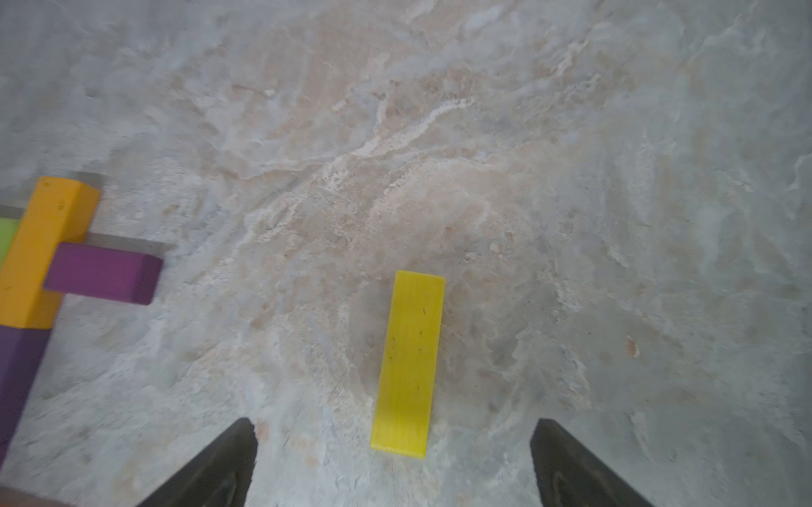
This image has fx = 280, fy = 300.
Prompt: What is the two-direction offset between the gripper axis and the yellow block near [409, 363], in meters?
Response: It's 0.007 m right and 0.024 m down.

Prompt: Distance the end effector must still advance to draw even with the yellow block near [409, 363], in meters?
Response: The yellow block near [409, 363] is 0.054 m ahead.

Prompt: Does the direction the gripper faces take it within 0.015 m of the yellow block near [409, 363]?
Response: no

